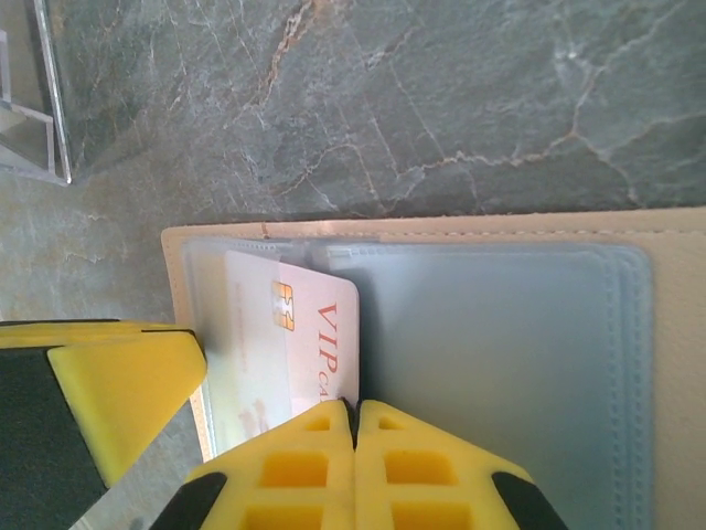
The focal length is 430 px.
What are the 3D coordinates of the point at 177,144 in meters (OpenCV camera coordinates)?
(-0.060, -0.039, 0.141)

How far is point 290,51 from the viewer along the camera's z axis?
0.099m

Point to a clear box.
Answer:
(33, 112)

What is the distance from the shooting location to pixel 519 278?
74 mm

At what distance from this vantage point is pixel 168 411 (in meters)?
0.118

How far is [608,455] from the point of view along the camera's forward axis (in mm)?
70

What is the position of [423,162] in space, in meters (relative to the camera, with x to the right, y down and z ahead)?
(0.013, -0.019, 0.083)

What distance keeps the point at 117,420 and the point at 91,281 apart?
0.162 m

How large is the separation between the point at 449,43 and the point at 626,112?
31mm

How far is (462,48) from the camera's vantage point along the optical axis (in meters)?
0.073

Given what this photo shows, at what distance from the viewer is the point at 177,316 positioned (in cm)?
16.8

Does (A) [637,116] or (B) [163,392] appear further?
(B) [163,392]

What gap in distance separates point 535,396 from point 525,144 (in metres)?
0.044

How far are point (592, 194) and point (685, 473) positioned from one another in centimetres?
4.4

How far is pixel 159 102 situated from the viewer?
0.143 metres

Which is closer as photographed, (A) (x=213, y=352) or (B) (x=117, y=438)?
(B) (x=117, y=438)

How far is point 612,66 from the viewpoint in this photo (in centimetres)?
6.0

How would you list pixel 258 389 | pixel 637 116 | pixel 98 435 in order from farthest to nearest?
1. pixel 258 389
2. pixel 98 435
3. pixel 637 116
